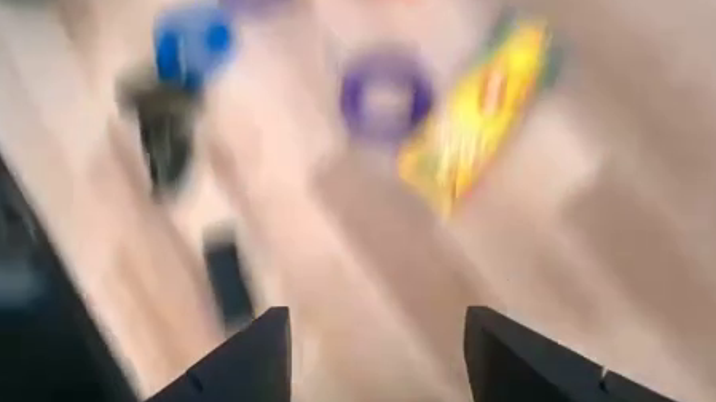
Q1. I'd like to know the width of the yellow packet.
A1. 37 mm

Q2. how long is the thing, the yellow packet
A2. 99 mm

